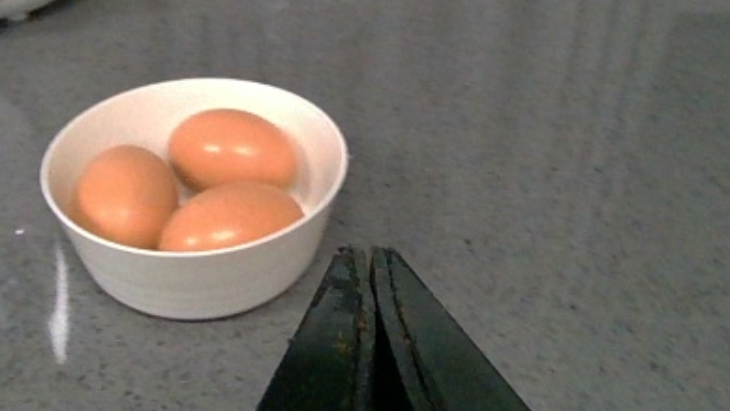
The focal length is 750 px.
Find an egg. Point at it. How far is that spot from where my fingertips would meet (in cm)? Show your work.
Where the fingertips would meet: at (345, 269), depth ≈ 10.0 cm
Egg: at (229, 214), depth ≈ 26.8 cm
Ahead = object depth - fingertip depth = 26.8 - 10.0 = 16.8 cm
Right of the fingertips ≈ -2.8 cm
Down from the fingertips ≈ 1.8 cm
Total distance = √(ahead² + right² + down²) = √(16.8² + (-2.8)² + 1.8²) = 17.1 cm
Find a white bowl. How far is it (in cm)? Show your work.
Pixel: (166, 284)
Opposite edges: (45, 197), (333, 197)
Size in pixels = 333 - 45 = 288 px
Physical size ≈ 11.0 cm
Depth = focal length · physical size / size in pixels = 750 · 11.0 / 288 = 28.6 cm
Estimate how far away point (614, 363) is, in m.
0.266
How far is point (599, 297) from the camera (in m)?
0.294
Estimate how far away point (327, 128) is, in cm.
31.5
